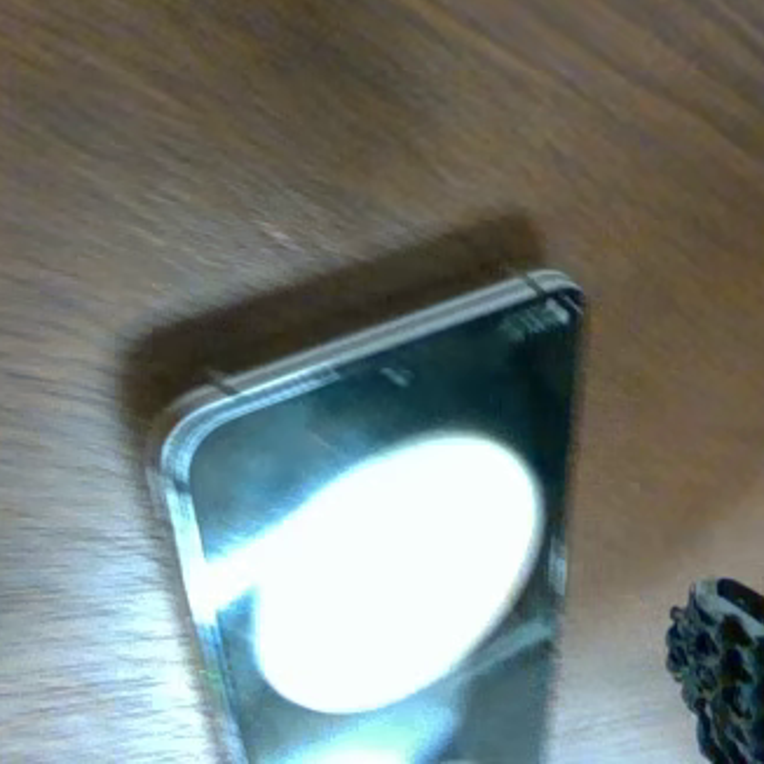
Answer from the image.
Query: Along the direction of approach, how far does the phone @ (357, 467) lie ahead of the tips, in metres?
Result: 0.026 m
